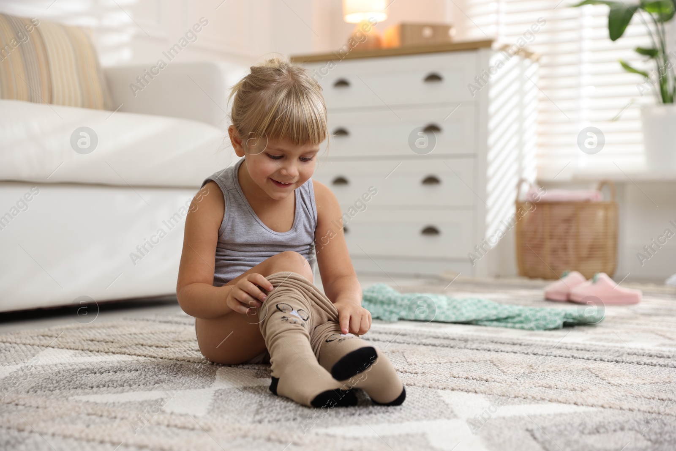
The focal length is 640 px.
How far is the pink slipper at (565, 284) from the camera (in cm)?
167.7
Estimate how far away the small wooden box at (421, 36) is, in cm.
251.6
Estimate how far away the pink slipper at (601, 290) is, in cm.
161.7
